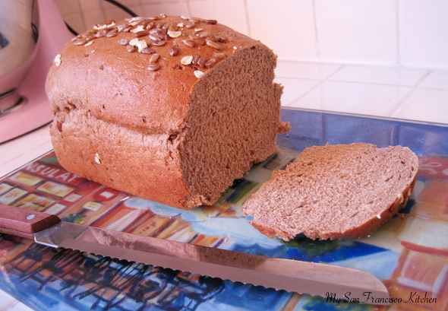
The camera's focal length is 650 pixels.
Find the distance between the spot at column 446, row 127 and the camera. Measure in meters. ~0.497 meters
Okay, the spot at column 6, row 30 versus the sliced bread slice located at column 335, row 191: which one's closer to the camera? the sliced bread slice located at column 335, row 191
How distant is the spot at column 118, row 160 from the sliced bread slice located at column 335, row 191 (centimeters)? ~16.1 centimeters
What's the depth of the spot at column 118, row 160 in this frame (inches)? ~19.2 inches
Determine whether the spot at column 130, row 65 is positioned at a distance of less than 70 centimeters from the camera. yes
